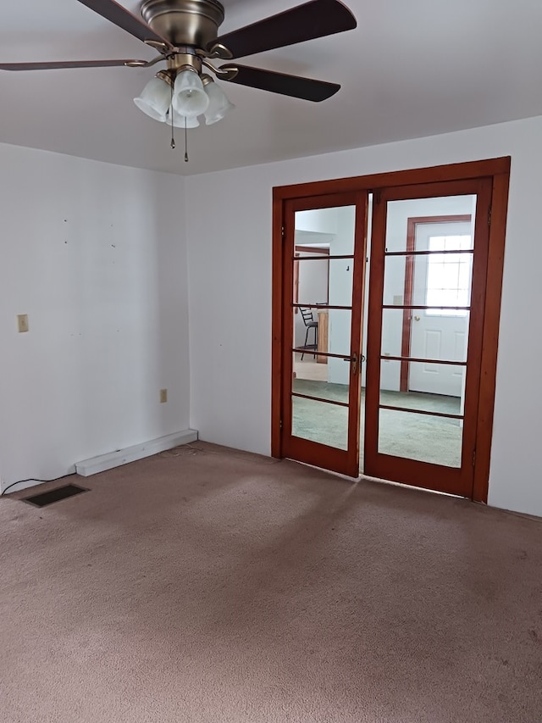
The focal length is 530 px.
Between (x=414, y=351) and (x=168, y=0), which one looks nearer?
(x=168, y=0)

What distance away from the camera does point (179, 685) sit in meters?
1.91

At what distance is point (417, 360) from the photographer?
3520 millimetres

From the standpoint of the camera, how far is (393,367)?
12.0 ft

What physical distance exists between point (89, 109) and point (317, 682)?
279cm

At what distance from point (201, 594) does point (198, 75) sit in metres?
2.11

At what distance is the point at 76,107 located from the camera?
106 inches

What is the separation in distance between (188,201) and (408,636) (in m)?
3.67

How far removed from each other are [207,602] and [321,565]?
0.62m

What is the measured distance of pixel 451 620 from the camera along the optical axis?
226 centimetres

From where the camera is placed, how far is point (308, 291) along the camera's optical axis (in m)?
3.94

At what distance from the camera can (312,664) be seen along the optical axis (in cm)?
201

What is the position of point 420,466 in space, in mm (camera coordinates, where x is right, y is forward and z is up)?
(1003, 3582, -704)

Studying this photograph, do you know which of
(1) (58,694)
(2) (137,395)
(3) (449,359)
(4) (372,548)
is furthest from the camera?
(2) (137,395)

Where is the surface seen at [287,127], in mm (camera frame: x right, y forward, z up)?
(94, 3039, 1330)

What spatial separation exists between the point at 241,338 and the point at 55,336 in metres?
1.42

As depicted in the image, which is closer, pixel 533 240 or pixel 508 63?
pixel 508 63

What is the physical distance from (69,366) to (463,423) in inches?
108

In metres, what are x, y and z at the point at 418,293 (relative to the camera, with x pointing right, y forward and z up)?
(0.96, 3.46, 0.44)

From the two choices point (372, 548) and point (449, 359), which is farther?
point (449, 359)

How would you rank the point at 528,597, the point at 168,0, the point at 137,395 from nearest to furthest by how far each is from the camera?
the point at 168,0, the point at 528,597, the point at 137,395

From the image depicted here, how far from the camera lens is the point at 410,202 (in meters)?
3.46

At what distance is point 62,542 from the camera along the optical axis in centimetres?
291
